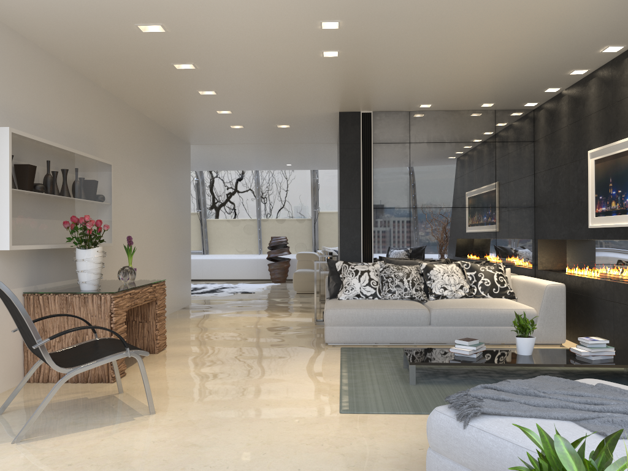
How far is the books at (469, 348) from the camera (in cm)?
463.2
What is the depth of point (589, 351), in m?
4.460
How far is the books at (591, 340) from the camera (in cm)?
453.0
